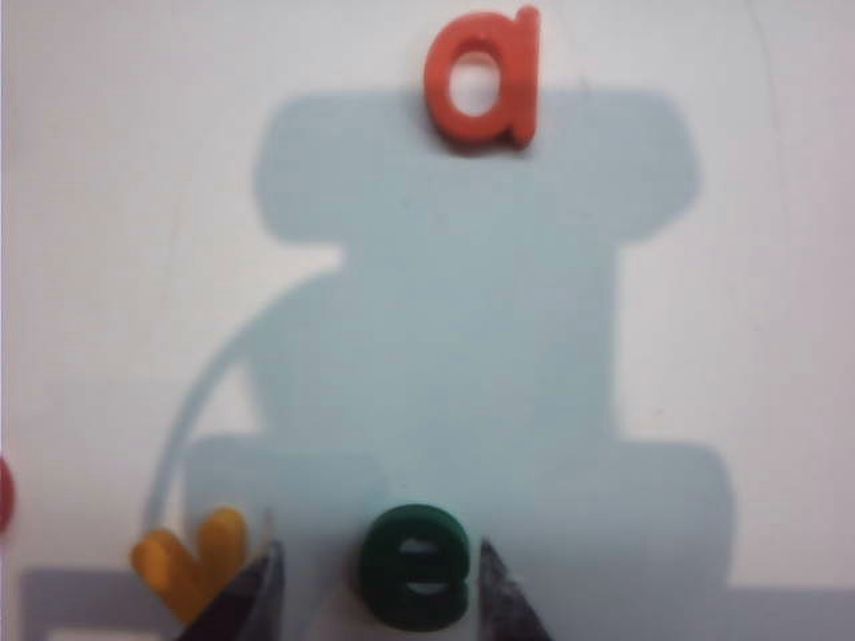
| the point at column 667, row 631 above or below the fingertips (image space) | Below. |
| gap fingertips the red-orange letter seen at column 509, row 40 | 3.6 inches. |
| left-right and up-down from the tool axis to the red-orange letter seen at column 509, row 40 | Right 0.8 inches, then up 2.6 inches. |
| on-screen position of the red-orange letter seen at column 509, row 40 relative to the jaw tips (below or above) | Above. |
